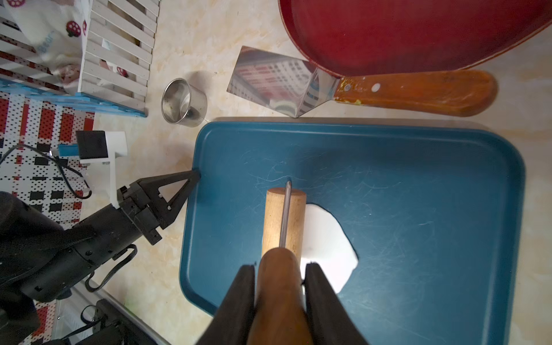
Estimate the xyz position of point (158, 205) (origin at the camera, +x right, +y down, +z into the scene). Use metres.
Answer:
(-0.166, 0.047, 0.272)

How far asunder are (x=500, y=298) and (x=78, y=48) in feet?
2.686

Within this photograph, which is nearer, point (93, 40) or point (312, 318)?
point (312, 318)

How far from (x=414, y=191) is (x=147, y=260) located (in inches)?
17.94

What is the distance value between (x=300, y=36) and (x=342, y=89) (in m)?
0.124

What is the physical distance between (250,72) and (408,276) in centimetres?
31.4

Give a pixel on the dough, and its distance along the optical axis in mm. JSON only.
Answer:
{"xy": [325, 239], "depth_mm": 228}

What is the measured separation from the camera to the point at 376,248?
0.207m

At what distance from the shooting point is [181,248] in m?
0.338

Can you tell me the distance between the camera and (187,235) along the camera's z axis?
1.052 feet

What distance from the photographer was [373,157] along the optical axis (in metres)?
0.215

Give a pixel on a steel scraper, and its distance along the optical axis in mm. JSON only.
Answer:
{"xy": [269, 80], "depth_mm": 283}

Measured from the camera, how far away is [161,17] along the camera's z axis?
0.406m

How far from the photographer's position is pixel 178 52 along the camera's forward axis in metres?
0.377

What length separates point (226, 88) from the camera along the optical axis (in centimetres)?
31.8

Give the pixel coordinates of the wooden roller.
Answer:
(296, 221)

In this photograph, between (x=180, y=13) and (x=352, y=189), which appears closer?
(x=352, y=189)

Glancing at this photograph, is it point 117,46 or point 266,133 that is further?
point 117,46

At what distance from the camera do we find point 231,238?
0.287 metres

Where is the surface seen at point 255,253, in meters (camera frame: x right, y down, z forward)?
(-0.030, 0.108, 0.269)
